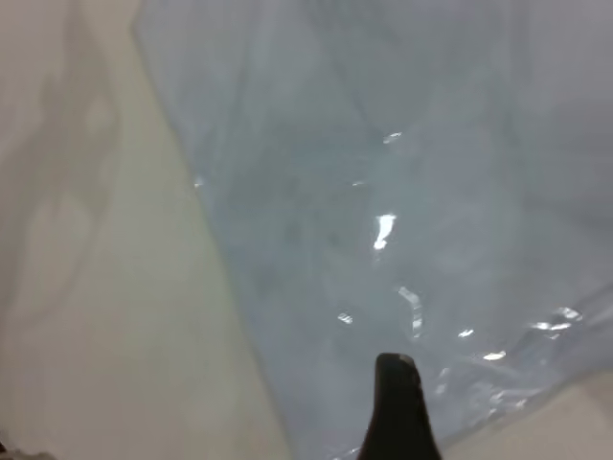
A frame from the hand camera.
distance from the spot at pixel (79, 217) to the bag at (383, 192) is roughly 260 mm
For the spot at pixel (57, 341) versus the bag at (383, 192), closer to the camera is the bag at (383, 192).
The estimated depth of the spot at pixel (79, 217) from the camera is 411 mm.
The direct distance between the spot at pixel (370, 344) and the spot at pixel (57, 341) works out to 290 mm.
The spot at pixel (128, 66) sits 366 mm from the camera.
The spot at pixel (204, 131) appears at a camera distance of 312 mm.
